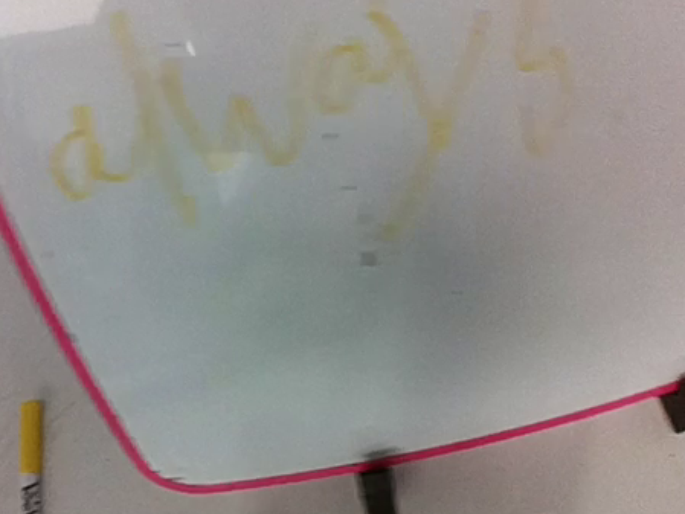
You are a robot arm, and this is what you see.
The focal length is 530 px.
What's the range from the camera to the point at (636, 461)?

218mm.

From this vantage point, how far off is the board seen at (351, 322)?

172mm.

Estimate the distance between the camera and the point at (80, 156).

129mm.

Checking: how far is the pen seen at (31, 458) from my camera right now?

239mm.

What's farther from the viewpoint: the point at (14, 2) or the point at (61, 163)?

The point at (61, 163).

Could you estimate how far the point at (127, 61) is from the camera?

119mm.

